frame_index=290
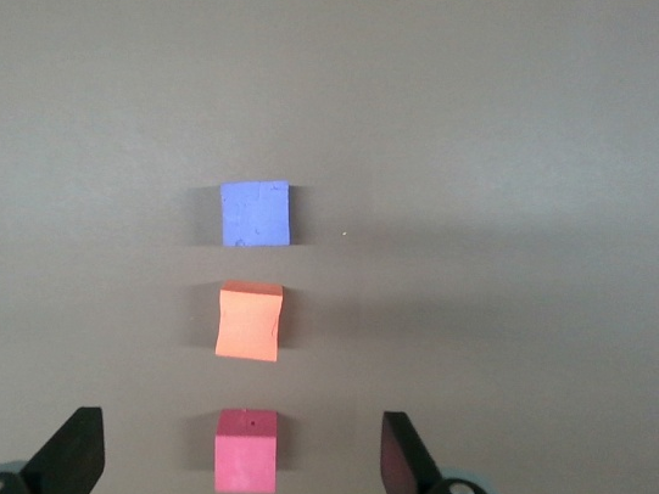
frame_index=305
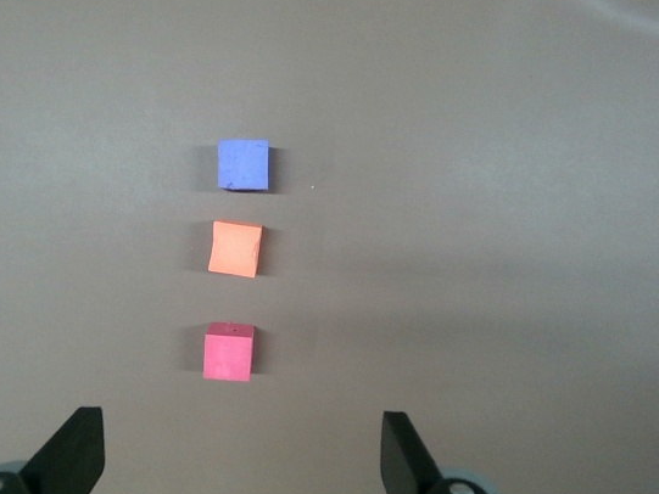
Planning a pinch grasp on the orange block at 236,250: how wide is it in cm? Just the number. 6.1
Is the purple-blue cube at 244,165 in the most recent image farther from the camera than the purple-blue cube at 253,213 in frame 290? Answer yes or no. yes
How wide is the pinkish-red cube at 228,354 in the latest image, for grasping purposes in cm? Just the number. 6.2
